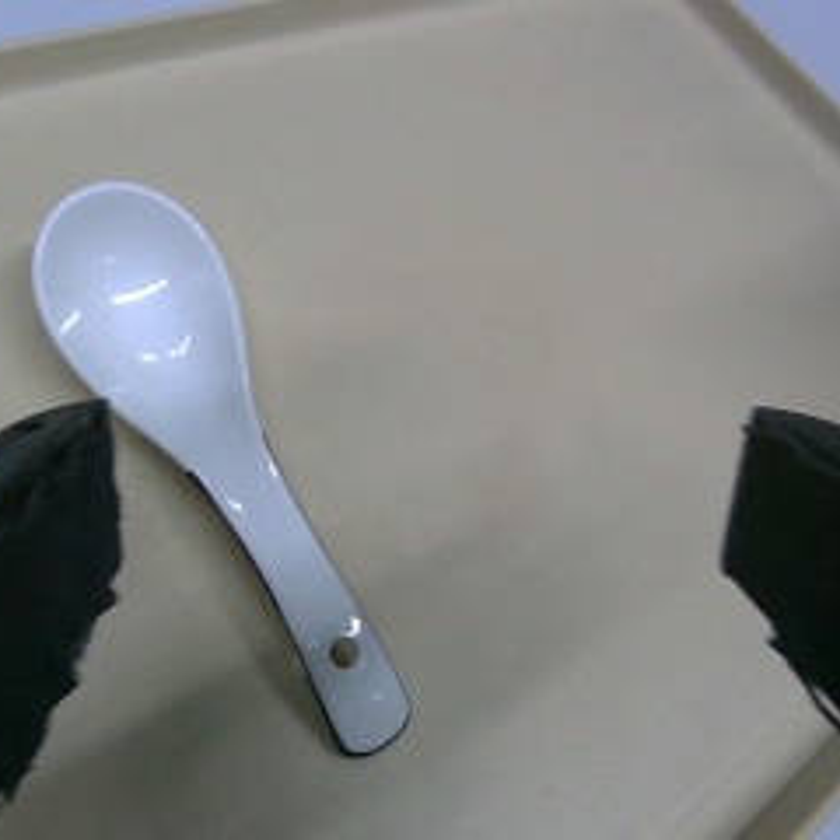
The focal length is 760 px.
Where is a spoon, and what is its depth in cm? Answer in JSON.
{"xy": [134, 288], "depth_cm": 17.5}
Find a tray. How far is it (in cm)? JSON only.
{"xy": [572, 243], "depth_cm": 23.9}
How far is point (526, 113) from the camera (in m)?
0.262
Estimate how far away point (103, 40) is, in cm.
21.5
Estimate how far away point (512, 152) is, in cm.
25.1
